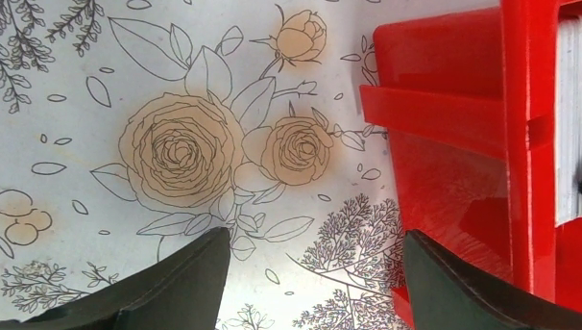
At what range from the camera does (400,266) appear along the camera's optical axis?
0.599 ft

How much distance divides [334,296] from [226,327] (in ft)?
0.15

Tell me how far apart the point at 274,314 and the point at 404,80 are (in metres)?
0.10

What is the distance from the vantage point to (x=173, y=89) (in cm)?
13.6

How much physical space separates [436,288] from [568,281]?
0.461 feet

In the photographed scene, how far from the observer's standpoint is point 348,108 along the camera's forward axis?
15.7 centimetres

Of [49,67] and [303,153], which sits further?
[303,153]

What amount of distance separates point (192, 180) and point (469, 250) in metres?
0.10

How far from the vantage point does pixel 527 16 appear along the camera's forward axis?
0.08 m

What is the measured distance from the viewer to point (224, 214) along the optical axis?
15.1 centimetres

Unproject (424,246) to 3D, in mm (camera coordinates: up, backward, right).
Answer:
(-25, -122, 41)

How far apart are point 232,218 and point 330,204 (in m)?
0.04

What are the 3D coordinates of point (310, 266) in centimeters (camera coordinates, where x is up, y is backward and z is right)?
(-4.1, -16.7, 0.8)

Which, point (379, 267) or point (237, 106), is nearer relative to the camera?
point (237, 106)

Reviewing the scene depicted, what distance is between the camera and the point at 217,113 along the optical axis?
5.61 inches

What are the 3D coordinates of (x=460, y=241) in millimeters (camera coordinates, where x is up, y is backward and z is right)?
(-26, -134, 57)

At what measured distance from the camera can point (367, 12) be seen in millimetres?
151

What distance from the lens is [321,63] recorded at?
0.492 ft

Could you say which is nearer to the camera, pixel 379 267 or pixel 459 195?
pixel 459 195

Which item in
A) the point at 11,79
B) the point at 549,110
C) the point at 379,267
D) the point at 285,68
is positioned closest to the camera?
the point at 549,110

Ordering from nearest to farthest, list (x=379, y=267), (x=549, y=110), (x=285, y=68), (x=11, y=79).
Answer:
(x=549, y=110) < (x=11, y=79) < (x=285, y=68) < (x=379, y=267)

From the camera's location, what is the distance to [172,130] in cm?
13.9
